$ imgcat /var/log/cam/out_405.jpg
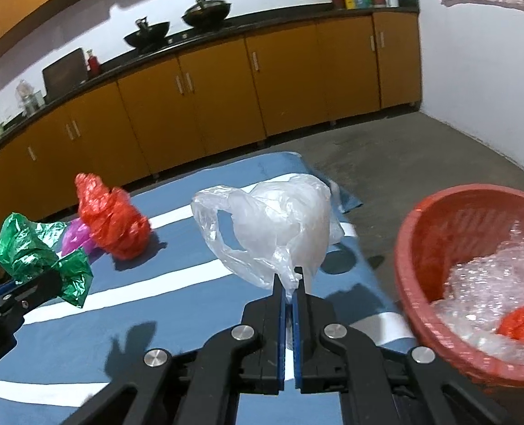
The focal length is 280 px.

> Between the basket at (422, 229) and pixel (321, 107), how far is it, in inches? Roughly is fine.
Approximately 58 inches
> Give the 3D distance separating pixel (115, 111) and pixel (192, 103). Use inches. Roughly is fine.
Approximately 18 inches
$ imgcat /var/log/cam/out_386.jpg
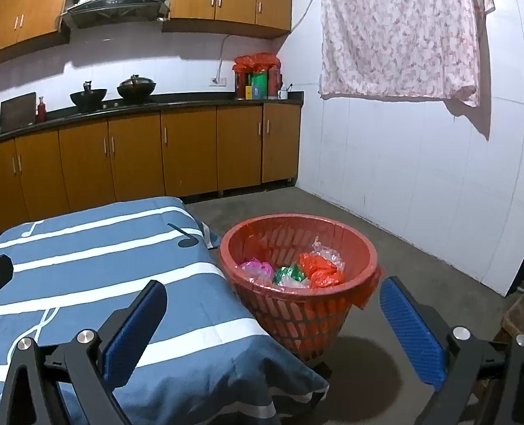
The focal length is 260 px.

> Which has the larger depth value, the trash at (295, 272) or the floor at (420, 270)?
The floor
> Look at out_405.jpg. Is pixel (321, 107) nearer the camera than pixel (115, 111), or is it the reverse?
Pixel (115, 111)
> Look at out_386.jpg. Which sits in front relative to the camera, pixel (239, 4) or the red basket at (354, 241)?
The red basket at (354, 241)
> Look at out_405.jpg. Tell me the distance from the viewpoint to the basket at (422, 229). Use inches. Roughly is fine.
Approximately 11 inches
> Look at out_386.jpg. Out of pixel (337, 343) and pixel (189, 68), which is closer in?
Pixel (337, 343)
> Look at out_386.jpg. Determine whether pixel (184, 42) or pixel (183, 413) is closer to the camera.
Pixel (183, 413)
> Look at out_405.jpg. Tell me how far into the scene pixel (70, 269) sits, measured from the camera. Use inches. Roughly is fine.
Approximately 7 inches
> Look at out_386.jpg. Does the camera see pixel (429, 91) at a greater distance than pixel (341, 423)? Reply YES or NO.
YES
